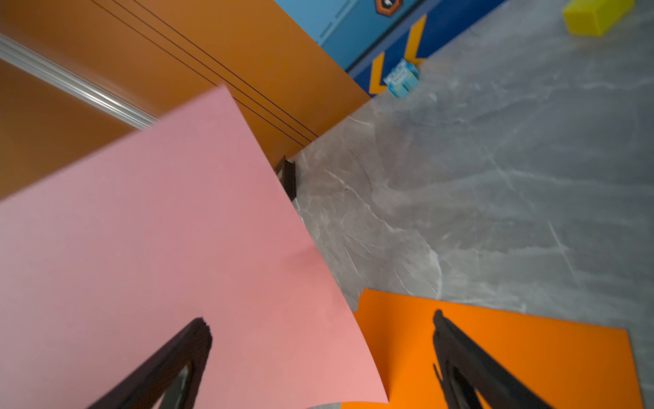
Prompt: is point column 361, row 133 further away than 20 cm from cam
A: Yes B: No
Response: A: Yes

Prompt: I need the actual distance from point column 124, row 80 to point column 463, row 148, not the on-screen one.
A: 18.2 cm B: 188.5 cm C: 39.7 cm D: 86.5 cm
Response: D: 86.5 cm

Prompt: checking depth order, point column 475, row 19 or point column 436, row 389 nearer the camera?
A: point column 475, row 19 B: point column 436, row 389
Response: B: point column 436, row 389

